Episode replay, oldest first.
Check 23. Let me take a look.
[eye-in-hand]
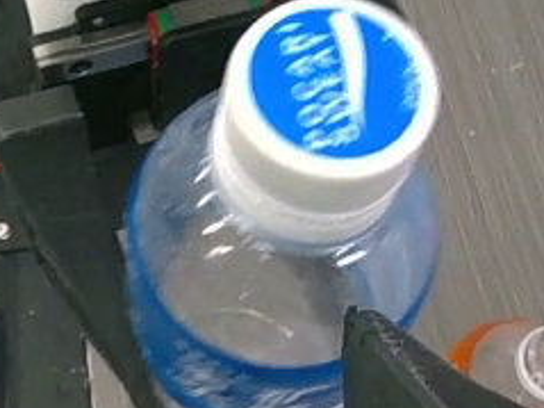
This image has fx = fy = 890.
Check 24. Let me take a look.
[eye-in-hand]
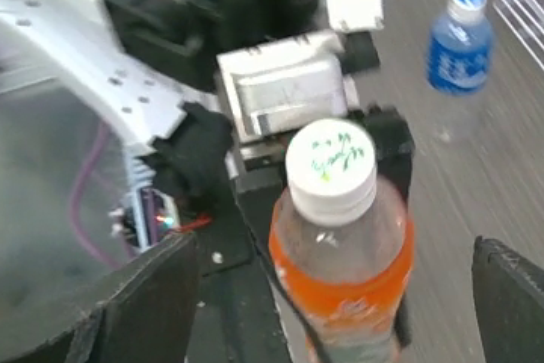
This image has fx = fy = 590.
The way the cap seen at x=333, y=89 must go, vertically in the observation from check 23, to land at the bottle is down.
